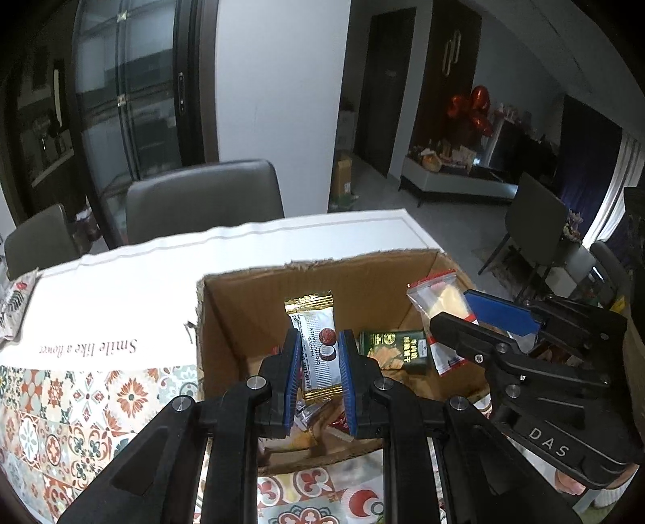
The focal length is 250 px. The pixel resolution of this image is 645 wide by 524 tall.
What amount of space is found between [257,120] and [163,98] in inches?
20.27

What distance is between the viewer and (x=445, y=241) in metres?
1.825

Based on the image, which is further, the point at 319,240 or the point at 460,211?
the point at 460,211

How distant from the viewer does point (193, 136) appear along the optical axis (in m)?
0.987

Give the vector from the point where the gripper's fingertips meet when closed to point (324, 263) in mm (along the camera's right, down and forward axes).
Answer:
(4, -44, 78)

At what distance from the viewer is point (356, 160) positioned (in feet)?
9.697

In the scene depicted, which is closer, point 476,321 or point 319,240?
point 476,321

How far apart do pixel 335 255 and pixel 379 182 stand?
2336 millimetres

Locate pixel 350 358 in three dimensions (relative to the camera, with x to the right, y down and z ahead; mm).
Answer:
(12, 33, 91)

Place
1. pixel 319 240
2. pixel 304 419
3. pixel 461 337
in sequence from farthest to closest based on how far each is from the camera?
pixel 319 240 > pixel 304 419 > pixel 461 337

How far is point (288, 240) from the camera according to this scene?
0.476 m

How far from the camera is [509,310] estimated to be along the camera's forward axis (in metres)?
0.118

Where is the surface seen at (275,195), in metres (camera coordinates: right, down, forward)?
(-0.100, -0.177, 0.533)

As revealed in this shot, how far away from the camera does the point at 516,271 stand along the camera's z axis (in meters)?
1.577

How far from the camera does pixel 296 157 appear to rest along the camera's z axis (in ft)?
3.889

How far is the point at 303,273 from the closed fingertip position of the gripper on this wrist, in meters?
0.084

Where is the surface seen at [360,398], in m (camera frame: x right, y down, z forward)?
(0.013, 0.040, 0.072)

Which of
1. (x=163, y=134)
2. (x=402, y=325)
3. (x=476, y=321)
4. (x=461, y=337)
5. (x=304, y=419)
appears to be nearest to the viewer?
(x=461, y=337)

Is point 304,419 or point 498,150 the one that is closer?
point 304,419

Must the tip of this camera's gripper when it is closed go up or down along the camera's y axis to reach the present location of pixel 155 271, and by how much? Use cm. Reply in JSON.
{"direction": "up", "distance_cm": 4.0}

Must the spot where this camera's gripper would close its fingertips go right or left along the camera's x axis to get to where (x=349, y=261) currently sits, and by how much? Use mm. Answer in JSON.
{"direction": "right", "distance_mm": 26}

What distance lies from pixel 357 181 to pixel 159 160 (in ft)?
6.353

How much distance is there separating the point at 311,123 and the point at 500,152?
274.6 cm

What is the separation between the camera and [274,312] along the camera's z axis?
0.233m

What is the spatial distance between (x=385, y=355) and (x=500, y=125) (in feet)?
10.667

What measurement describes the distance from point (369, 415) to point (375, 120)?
3.217m

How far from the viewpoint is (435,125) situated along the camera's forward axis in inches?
76.70
